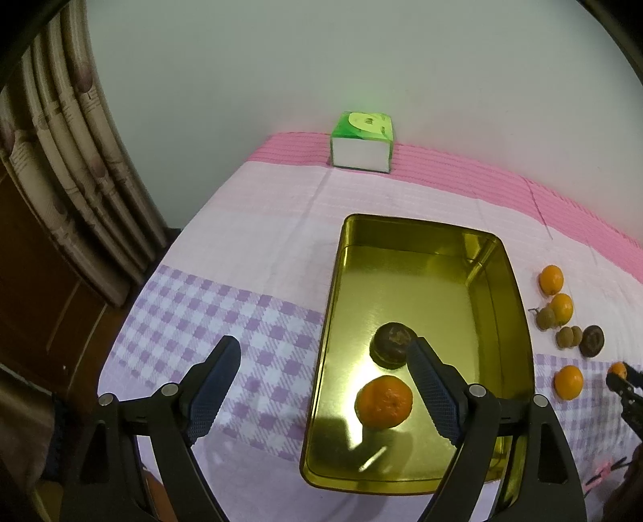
Of the dark brown fruit at (393, 344) and pixel (225, 332), the one sitting further away is pixel (225, 332).
The distance from the camera to pixel (351, 416) is 17.3 cm.
The range from the camera to the gold tin box at (519, 321) is 16.7 cm.
The distance from the camera to pixel (283, 221) comes out to 30.5 cm.
The camera is separated from pixel (380, 251) by 26.8 cm.
Measured from the camera, the closer of pixel (453, 396) and pixel (114, 269) is pixel (453, 396).
Measured in 3D, the distance from the dark brown fruit at (393, 344) to pixel (225, 332) is 15.4 cm.
